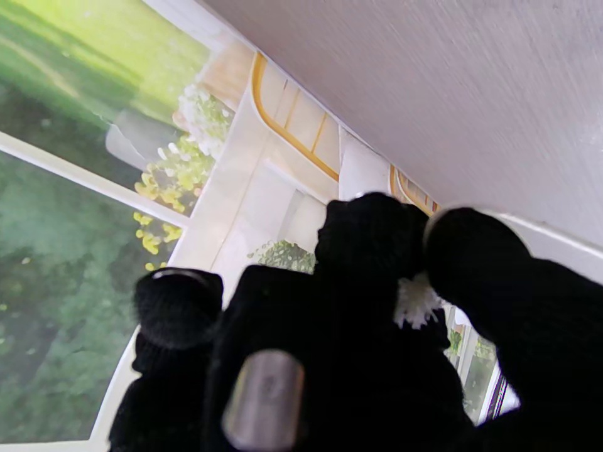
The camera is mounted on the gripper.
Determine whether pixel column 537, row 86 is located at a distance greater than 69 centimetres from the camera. no
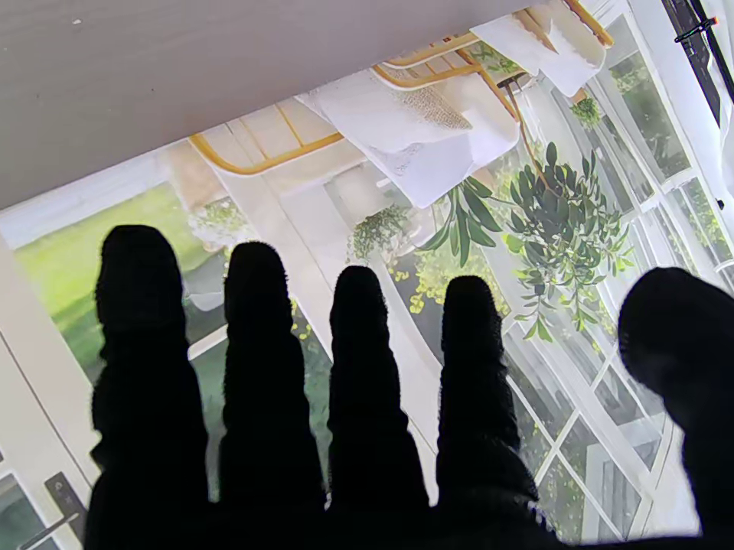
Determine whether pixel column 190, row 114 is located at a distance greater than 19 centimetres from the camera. yes
